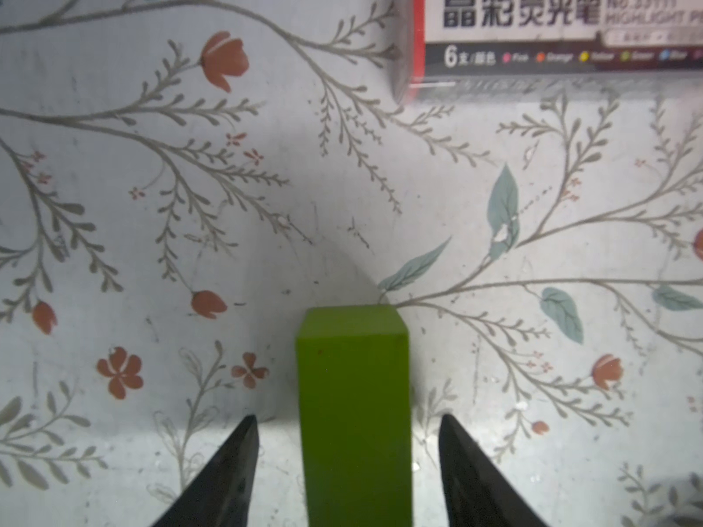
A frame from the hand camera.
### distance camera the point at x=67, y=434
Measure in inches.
4.2 in

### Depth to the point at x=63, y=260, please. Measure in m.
0.100 m

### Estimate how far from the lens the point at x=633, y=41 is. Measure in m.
0.080 m

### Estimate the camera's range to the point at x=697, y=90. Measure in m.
0.099 m

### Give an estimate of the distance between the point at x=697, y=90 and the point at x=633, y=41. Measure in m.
0.043 m

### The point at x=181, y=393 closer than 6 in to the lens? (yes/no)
Yes

